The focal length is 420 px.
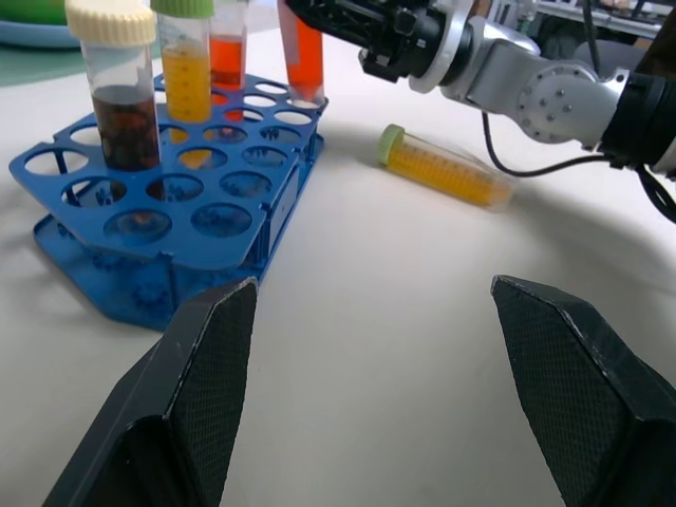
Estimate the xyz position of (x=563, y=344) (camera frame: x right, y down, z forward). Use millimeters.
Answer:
(39, 16, 73)

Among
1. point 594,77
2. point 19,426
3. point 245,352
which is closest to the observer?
point 245,352

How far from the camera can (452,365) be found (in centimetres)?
20.4

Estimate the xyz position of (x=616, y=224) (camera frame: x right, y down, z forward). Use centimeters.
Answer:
(23.2, -2.6, 34.5)

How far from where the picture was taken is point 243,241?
18.7 cm

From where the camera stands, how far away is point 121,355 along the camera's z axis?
180mm

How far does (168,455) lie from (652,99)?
34.5cm

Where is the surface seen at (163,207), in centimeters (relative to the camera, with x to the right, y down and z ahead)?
(-8.3, -2.3, 19.9)

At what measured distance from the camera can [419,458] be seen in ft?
0.538

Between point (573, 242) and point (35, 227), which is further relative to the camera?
point (573, 242)

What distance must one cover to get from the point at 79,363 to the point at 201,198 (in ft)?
0.301

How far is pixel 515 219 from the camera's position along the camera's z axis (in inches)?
12.86

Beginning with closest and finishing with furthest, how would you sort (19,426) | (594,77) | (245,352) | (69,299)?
(245,352), (19,426), (69,299), (594,77)

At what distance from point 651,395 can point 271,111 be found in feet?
0.968

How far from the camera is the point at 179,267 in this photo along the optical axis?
0.570 feet

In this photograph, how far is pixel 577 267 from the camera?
289mm

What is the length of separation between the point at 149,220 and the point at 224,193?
0.039 metres

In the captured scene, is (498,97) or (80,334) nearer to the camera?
(80,334)

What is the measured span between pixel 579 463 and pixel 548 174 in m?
0.384

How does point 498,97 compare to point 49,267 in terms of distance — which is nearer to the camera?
point 49,267

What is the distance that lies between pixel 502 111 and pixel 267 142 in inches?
7.34

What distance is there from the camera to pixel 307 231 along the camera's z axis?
272 mm

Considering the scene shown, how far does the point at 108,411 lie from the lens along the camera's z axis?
0.060 m
